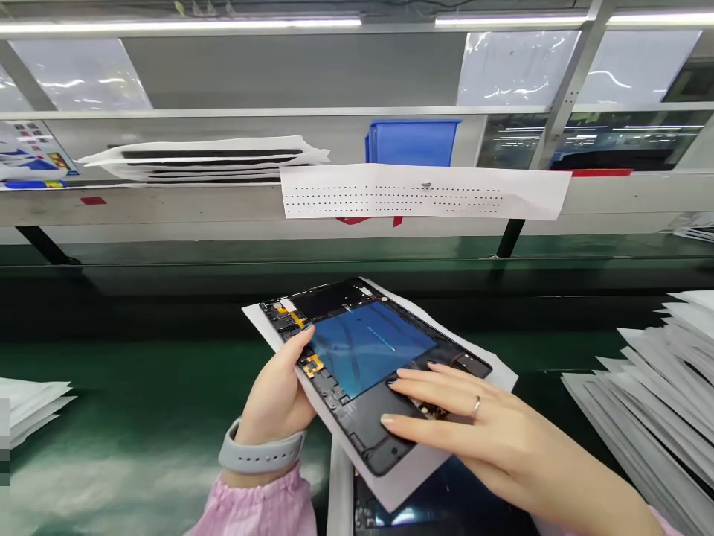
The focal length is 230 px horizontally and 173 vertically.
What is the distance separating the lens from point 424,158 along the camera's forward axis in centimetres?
55.5

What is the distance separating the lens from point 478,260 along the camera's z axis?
1.072 m

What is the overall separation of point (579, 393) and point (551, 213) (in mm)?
418

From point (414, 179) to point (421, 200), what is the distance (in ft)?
0.091

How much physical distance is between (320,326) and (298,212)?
0.567ft

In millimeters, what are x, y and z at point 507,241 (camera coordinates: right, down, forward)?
(653, -153, 961)

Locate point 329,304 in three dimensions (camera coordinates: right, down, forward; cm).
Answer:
(-3.5, 6.5, 31.2)

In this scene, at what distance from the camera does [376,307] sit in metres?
0.315

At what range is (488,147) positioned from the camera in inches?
112.57

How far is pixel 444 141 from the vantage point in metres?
0.526

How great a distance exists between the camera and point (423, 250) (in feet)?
3.784

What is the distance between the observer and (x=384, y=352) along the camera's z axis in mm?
244

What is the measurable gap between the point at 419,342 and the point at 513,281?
41.04 inches

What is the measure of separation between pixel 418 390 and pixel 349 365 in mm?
71

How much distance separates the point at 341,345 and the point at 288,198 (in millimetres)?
209

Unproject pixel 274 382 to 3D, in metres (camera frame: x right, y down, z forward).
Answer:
(-0.069, 0.128, 0.201)

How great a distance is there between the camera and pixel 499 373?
0.783ft

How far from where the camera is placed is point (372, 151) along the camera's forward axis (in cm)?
55.1
